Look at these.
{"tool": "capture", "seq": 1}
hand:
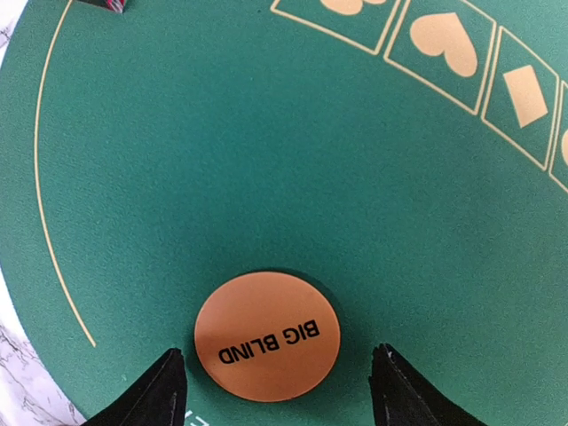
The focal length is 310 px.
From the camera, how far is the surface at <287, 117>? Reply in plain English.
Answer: The scene depth at the surface at <287, 117> is 3.8 inches.
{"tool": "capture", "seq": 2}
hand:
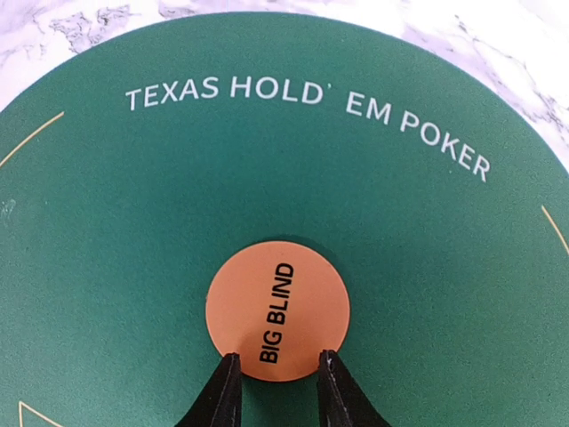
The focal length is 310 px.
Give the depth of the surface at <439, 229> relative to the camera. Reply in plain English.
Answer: Looking through the camera, the surface at <439, 229> is about 4.3 inches away.
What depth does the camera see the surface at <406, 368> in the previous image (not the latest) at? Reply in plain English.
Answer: Seen from the camera, the surface at <406, 368> in the previous image (not the latest) lies at a depth of 2.9 inches.
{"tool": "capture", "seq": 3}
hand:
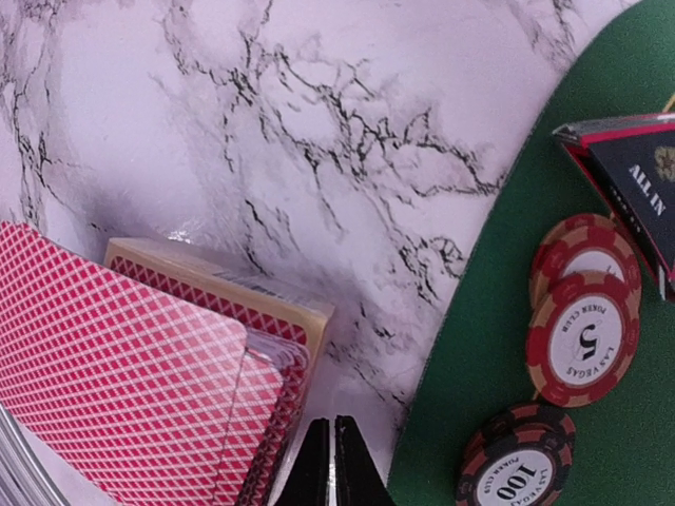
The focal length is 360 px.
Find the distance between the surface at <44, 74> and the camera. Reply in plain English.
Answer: In camera coordinates, the surface at <44, 74> has a depth of 4.5 inches.
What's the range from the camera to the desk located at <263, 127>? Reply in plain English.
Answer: The scene depth at the desk located at <263, 127> is 4.0 inches.
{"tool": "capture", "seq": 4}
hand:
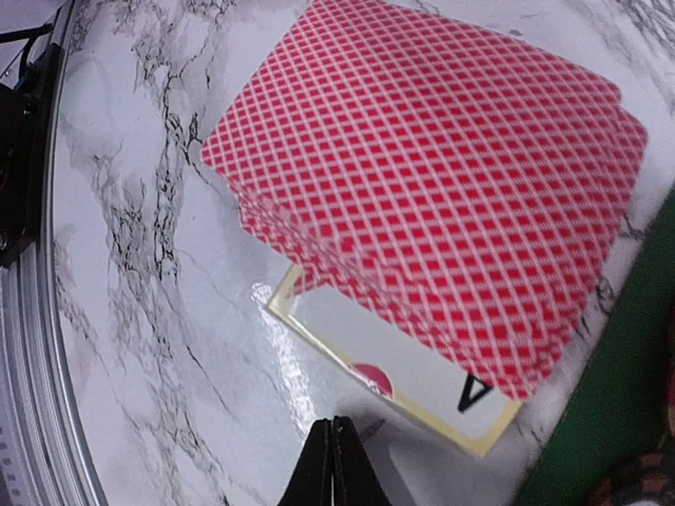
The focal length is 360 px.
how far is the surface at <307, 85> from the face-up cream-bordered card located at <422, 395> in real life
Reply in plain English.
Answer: The real-world distance between the face-up cream-bordered card located at <422, 395> and the surface at <307, 85> is approximately 3.0 inches.
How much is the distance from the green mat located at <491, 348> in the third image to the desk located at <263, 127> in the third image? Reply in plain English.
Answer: The green mat located at <491, 348> in the third image and the desk located at <263, 127> in the third image are 3.6 inches apart.
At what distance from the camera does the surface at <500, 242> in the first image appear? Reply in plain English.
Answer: Judging by eye, the surface at <500, 242> in the first image is 3.9 inches from the camera.
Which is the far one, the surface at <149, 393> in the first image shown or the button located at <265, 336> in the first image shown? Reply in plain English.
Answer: As for the surface at <149, 393> in the first image shown and the button located at <265, 336> in the first image shown, the farther away is the button located at <265, 336> in the first image shown.
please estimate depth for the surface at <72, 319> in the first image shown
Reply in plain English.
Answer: The surface at <72, 319> in the first image shown is at a depth of 3.9 inches.
